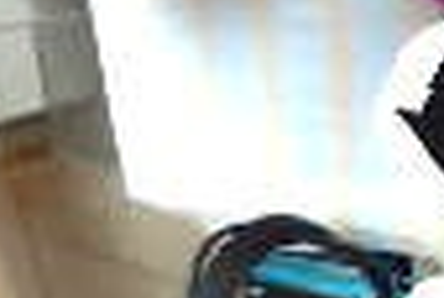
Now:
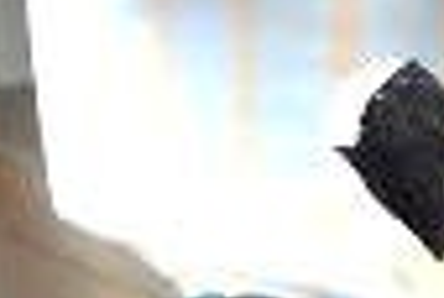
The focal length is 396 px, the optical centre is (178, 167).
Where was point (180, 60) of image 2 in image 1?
[221, 63]
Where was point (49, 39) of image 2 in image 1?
[117, 56]
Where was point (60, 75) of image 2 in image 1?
[127, 84]
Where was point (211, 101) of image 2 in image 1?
[247, 92]
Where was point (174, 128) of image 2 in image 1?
[221, 115]
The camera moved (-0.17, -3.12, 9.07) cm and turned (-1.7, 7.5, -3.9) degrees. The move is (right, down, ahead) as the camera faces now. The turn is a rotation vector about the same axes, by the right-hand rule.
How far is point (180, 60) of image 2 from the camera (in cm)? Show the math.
In image 1: (221, 63)
Lens distortion: small
Without the rotation = (221, 63) rotated by (1.7, -7.5, 3.9) degrees = (177, 53)
Disparity in y = 53 - 60 = -7 px, too small to triangulate
Estimated depth ≈ 27.5 cm
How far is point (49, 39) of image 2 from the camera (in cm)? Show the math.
In image 1: (117, 56)
Lens distortion: too large to triangulate
Estimated depth ≈ 34.9 cm
